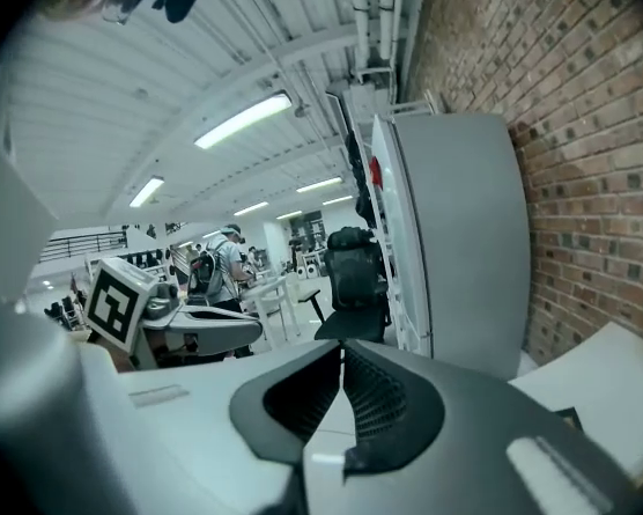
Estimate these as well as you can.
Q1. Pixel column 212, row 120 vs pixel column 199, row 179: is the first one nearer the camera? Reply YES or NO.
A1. YES

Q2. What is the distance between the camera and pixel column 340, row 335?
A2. Around 3.8 ft

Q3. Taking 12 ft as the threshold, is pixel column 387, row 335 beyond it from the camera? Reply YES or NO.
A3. NO

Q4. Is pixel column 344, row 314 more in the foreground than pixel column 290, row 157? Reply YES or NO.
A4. YES

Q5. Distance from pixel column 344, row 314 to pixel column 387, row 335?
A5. Around 2.1 ft

